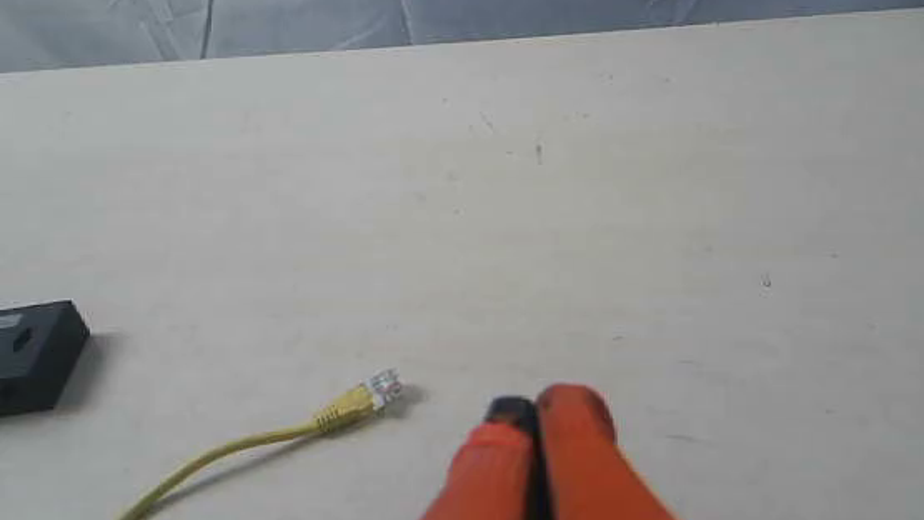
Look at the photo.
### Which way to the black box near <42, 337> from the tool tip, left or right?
left

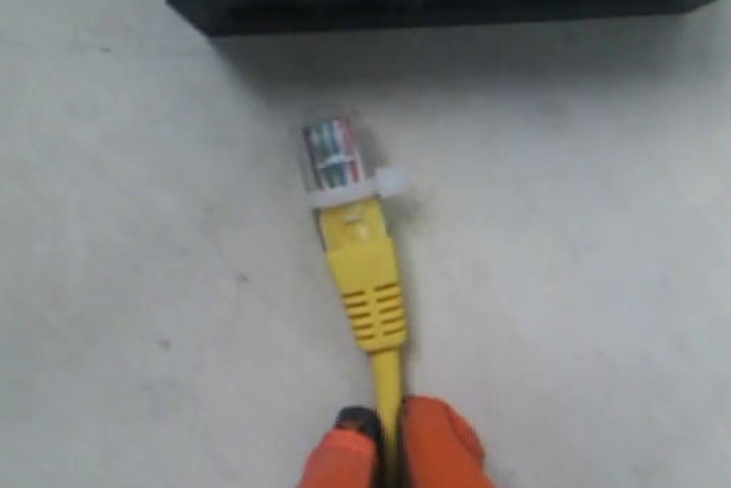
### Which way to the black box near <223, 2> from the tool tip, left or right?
left

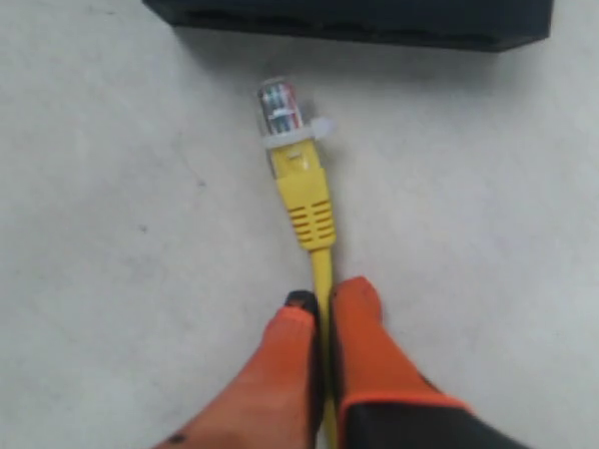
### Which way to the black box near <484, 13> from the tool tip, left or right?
right

